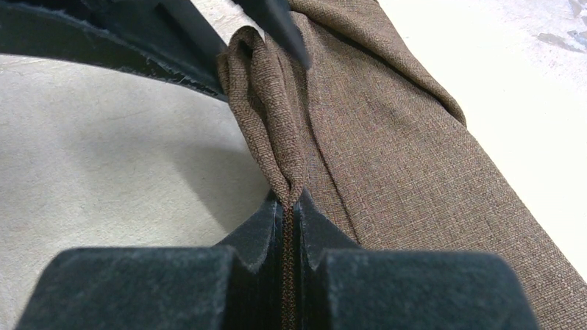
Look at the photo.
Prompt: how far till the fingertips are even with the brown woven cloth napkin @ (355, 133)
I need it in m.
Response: 0.029 metres

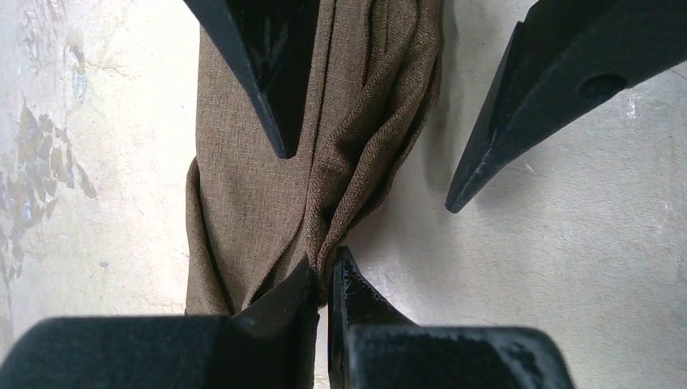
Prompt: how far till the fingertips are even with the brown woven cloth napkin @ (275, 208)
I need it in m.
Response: 0.042 metres

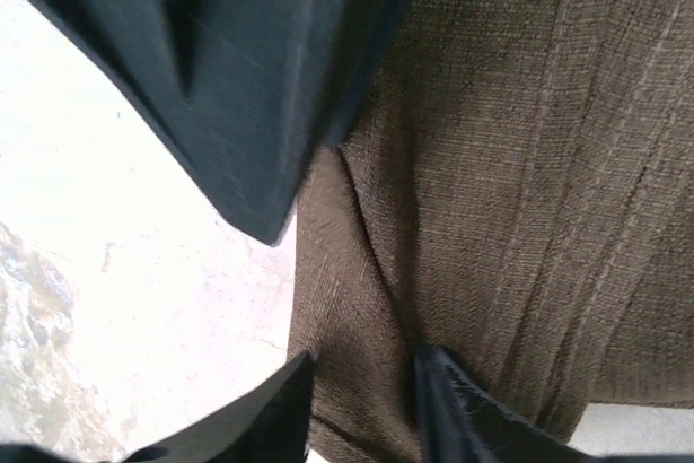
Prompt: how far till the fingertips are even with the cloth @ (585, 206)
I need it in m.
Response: 0.008 metres

